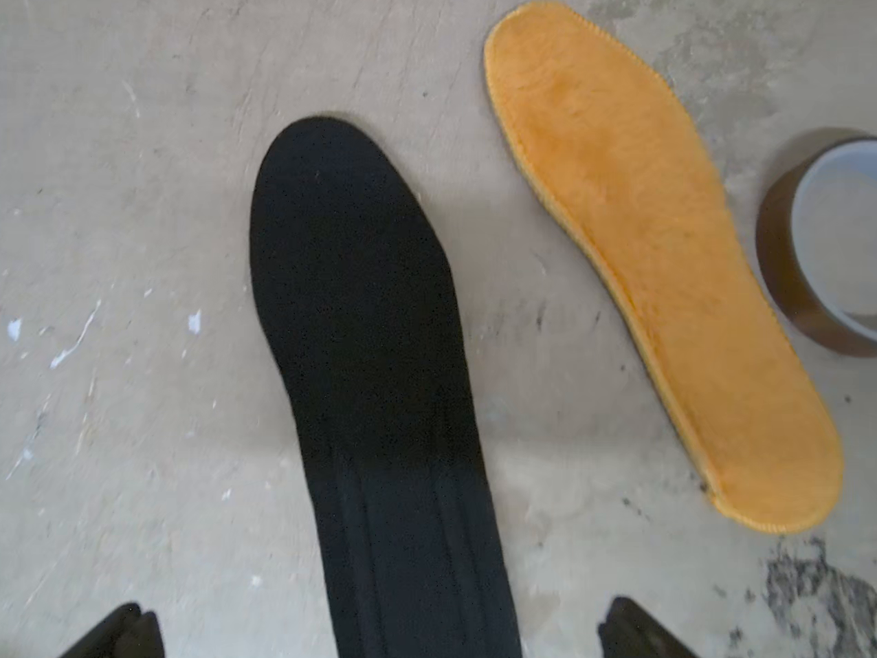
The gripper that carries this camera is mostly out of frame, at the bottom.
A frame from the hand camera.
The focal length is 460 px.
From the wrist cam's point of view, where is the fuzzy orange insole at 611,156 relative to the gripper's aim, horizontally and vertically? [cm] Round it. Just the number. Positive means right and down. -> [+10, -7]
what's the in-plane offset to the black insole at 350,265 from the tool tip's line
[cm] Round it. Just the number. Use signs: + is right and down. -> [-1, -4]
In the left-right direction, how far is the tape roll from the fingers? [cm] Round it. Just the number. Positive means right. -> +18
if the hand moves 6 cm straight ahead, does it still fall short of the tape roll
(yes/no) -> Yes.
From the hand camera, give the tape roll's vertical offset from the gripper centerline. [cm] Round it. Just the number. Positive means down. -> -2
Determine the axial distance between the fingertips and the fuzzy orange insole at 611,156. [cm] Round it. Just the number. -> 15
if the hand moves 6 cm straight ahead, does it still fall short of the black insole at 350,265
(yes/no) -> Yes.
